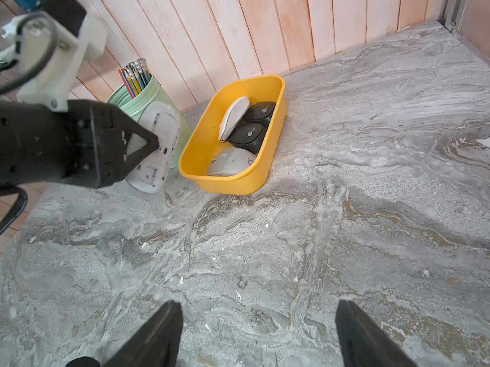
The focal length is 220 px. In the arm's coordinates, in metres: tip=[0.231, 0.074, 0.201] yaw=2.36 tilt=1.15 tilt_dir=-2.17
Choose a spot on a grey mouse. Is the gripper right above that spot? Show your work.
Grey mouse: at (235, 159)
Going straight down, the gripper lands at: (326, 345)
Error right in the image ~ -0.107 m
Error up in the image ~ 0.251 m
Image right, in the arm's axes = (cos(yaw), sin(yaw)) = (cos(2.36), sin(2.36)) = (-0.710, 0.704)
Image up, in the arm's axes = (-sin(yaw), cos(yaw)) = (-0.704, -0.710)
Move = error right * image right + error up * image up = -0.107 * (-0.710, 0.704) + 0.251 * (-0.704, -0.710) = (-0.101, -0.254) m
Goal = tip + move = (0.231, 0.074) + (-0.101, -0.254) = (0.130, -0.180) m
Length of the move = sqrt((-0.101)**2 + (-0.254)**2) = 0.273 m
Lined up (within 0.02 m)? 0.273 >= 0.02, so no
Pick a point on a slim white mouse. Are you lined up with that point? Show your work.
Slim white mouse: at (235, 112)
Going straight down, the gripper lands at: (326, 345)
Error right in the image ~ -0.112 m
Error up in the image ~ 0.367 m
Image right, in the arm's axes = (cos(yaw), sin(yaw)) = (cos(2.36), sin(2.36)) = (-0.710, 0.704)
Image up, in the arm's axes = (-sin(yaw), cos(yaw)) = (-0.704, -0.710)
Move = error right * image right + error up * image up = -0.112 * (-0.710, 0.704) + 0.367 * (-0.704, -0.710) = (-0.179, -0.339) m
Goal = tip + move = (0.231, 0.074) + (-0.179, -0.339) = (0.052, -0.265) m
Length of the move = sqrt((-0.179)**2 + (-0.339)**2) = 0.383 m
Lined up (within 0.02 m)? 0.383 >= 0.02, so no
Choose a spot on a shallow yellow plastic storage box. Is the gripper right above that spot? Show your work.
Shallow yellow plastic storage box: at (263, 88)
Going straight down, the gripper lands at: (326, 345)
Error right in the image ~ -0.050 m
Error up in the image ~ 0.415 m
Image right, in the arm's axes = (cos(yaw), sin(yaw)) = (cos(2.36), sin(2.36)) = (-0.710, 0.704)
Image up, in the arm's axes = (-sin(yaw), cos(yaw)) = (-0.704, -0.710)
Move = error right * image right + error up * image up = -0.050 * (-0.710, 0.704) + 0.415 * (-0.704, -0.710) = (-0.257, -0.330) m
Goal = tip + move = (0.231, 0.074) + (-0.257, -0.330) = (-0.026, -0.256) m
Length of the move = sqrt((-0.257)**2 + (-0.330)**2) = 0.418 m
Lined up (within 0.02 m)? 0.418 >= 0.02, so no
